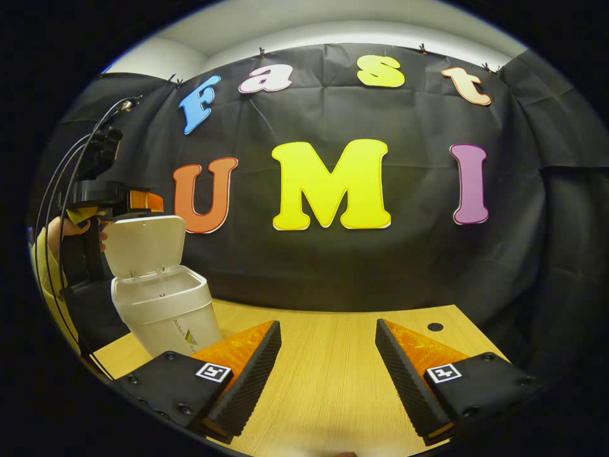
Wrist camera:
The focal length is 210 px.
Prompt: Could you estimate how far point x=245, y=92 is from the camera? Answer in centimetres. Leave out the unit.
Response: 65.1

Prompt: Could you estimate how far point x=421, y=98 is from the camera? Answer in centimetres. Leave out the unit.
Response: 51.5

Prompt: Could you estimate how far point x=392, y=108 is from the camera? Answer in centimetres. Leave out the unit.
Response: 53.9

Prompt: Could you estimate how far point x=244, y=316 is from the camera? Answer in centimetres. Leave out the unit.
Response: 62.4

